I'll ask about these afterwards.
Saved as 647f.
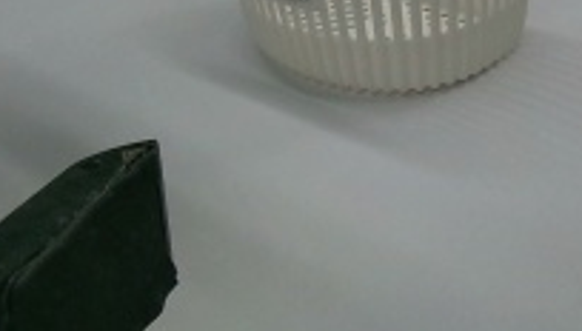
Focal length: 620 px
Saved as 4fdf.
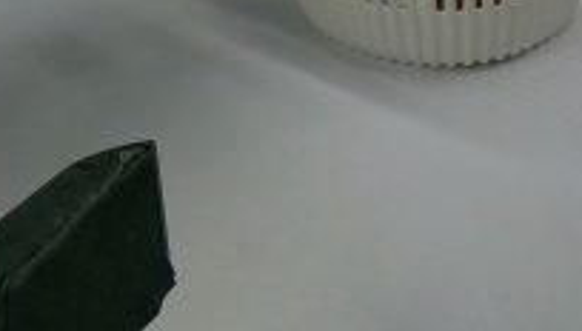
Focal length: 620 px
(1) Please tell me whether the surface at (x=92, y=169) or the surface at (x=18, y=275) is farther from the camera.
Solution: Looks like the surface at (x=92, y=169).
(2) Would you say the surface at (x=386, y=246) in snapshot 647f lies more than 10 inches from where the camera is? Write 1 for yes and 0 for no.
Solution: 0
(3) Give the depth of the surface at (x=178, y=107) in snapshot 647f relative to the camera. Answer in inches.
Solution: I'd say 11.9 inches.
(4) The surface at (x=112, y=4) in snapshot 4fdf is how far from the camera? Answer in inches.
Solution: 14.8 inches.
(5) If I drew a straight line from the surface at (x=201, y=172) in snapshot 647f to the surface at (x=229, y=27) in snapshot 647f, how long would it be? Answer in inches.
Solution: Approximately 4.9 inches.
